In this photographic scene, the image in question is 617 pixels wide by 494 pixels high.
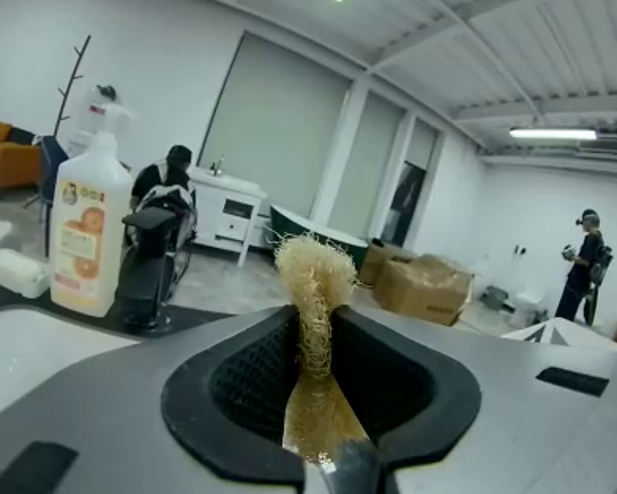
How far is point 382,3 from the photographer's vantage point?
1477 millimetres

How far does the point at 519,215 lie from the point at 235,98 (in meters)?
4.878

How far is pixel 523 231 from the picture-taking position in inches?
131.32

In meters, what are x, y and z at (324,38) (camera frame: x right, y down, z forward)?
(0.188, -2.448, 2.152)

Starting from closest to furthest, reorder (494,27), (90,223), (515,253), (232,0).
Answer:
(90,223), (494,27), (232,0), (515,253)

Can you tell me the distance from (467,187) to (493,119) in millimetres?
1506

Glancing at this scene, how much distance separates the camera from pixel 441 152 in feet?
11.312

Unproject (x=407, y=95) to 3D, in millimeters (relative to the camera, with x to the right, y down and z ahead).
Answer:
(1548, -2252, 2994)

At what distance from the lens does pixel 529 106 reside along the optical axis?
2056mm

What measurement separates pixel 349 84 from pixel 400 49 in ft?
3.078

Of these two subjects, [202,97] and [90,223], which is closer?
[90,223]

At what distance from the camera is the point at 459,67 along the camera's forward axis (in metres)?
2.036

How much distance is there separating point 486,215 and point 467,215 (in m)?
0.370

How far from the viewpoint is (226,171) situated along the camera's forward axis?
266.2 cm

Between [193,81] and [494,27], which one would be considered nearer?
[494,27]

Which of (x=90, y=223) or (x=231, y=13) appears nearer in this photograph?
(x=90, y=223)

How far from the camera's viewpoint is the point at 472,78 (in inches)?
84.48

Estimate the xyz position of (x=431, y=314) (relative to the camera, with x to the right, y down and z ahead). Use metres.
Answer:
(1.230, 0.728, 2.319)

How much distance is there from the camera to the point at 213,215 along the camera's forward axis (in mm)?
2194

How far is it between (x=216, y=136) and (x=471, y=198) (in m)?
4.500

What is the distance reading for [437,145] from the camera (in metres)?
3.520

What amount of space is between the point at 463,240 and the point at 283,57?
449.5cm

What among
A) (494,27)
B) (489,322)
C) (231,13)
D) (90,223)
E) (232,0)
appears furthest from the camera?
(489,322)
